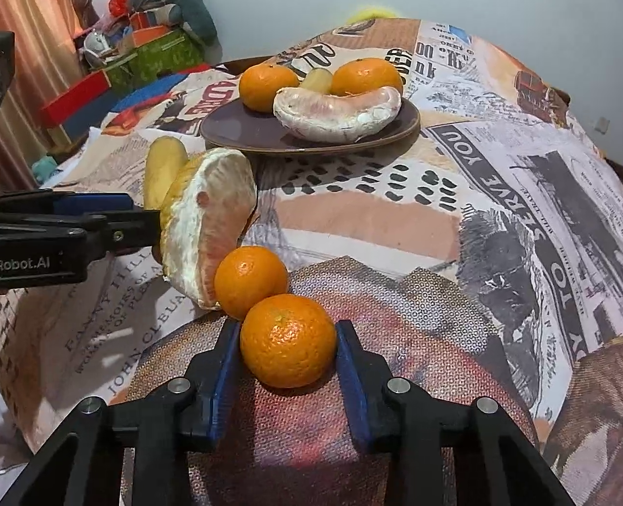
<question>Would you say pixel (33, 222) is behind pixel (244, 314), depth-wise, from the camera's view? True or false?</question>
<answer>False.</answer>
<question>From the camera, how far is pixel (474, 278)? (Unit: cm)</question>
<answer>The depth is 13 cm.</answer>
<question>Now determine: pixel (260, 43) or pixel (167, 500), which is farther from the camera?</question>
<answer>Pixel (260, 43), by depth.</answer>
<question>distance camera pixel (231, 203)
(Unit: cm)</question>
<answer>Around 16 cm.</answer>
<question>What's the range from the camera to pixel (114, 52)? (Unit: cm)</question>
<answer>Close to 109 cm.</answer>
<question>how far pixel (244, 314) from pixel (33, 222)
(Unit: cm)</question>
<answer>Best guess: 10 cm.</answer>
